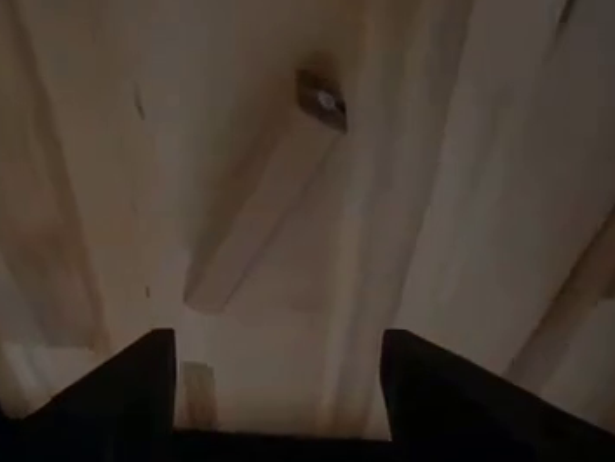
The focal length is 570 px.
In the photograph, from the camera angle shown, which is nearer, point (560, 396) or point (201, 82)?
point (201, 82)

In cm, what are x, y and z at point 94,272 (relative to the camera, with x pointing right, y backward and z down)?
(-7.8, -20.0, 1.5)

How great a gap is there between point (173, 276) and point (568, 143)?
0.131m

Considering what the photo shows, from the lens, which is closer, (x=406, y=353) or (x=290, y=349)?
(x=406, y=353)

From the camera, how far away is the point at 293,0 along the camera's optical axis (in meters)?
0.140

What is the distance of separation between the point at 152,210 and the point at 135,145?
0.080 ft

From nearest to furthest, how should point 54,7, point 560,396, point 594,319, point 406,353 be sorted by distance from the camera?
point 406,353 → point 54,7 → point 594,319 → point 560,396

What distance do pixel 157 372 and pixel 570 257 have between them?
0.153 metres

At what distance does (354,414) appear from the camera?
253mm

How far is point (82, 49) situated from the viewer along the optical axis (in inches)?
5.77

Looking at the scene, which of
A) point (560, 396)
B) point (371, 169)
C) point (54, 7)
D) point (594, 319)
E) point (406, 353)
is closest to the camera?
point (406, 353)

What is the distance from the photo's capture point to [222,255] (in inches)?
7.54

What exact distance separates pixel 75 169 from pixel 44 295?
65 mm

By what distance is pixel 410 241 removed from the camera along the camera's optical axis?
0.620 ft

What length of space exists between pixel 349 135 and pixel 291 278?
0.059 metres

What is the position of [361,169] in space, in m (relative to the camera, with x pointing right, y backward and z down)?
(0.015, -0.171, -0.018)

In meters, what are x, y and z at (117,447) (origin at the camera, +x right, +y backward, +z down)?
(-0.023, -0.065, 0.026)

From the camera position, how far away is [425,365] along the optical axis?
9.3 cm

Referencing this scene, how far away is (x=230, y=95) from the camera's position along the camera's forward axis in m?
0.156

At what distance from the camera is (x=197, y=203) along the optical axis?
0.179 metres

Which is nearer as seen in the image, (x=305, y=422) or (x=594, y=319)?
(x=594, y=319)

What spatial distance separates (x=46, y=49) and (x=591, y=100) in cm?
14.5

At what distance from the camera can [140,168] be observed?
0.171 metres
